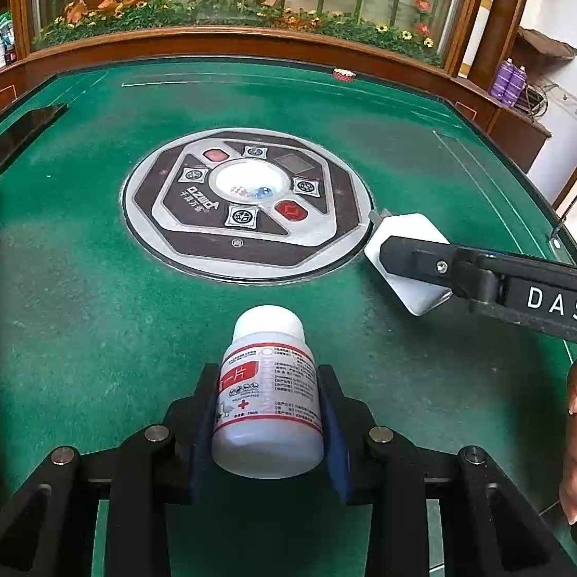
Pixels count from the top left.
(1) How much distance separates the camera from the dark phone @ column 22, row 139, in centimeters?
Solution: 25.1
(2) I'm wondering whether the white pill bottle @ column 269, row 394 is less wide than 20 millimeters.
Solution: No.
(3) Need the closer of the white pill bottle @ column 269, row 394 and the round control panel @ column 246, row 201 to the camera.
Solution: white pill bottle
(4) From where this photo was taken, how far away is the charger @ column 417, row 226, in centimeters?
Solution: 16.1
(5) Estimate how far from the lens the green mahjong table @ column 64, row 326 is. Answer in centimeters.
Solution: 14.8
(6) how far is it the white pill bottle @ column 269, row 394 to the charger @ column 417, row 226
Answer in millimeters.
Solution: 127
